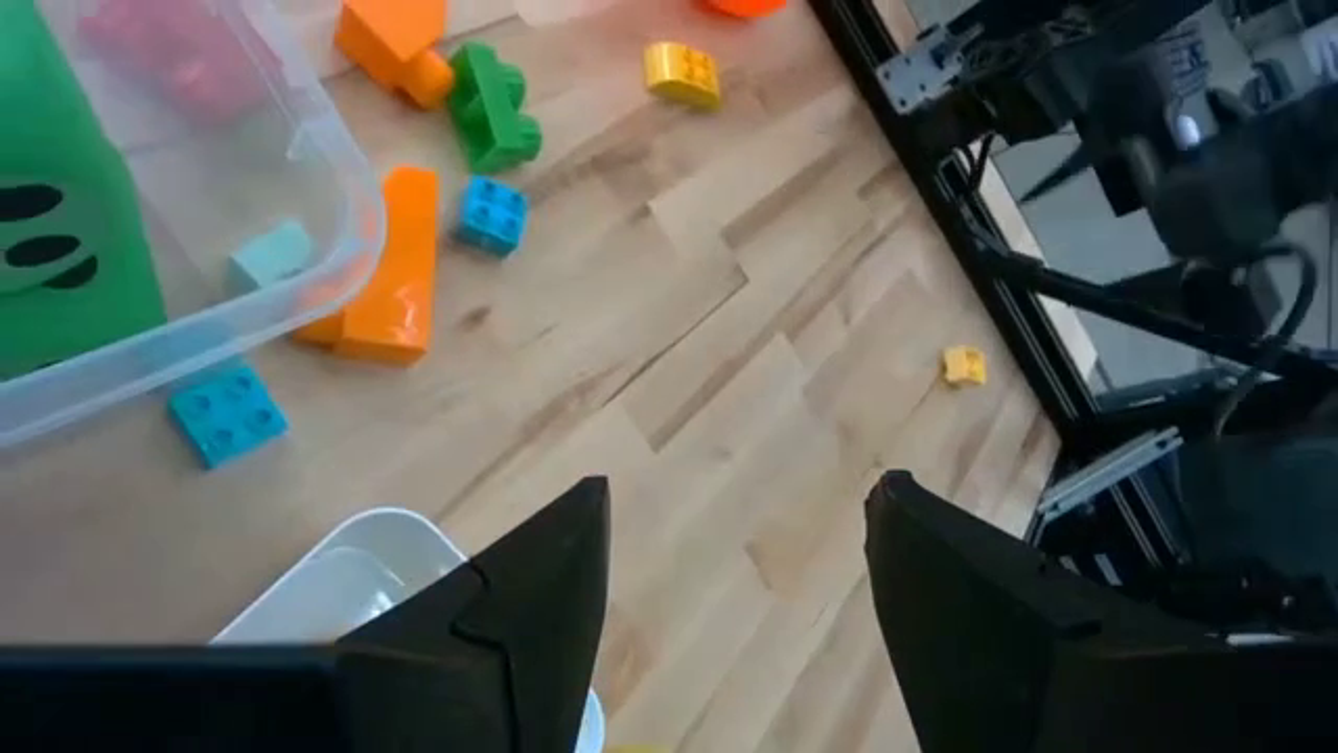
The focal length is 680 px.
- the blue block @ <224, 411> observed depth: 27.5 centimeters.
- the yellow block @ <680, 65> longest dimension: 5.6 centimeters.
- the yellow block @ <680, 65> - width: 3.7 centimeters.
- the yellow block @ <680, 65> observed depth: 48.5 centimeters.
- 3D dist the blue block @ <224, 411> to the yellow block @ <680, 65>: 37.0 centimeters.
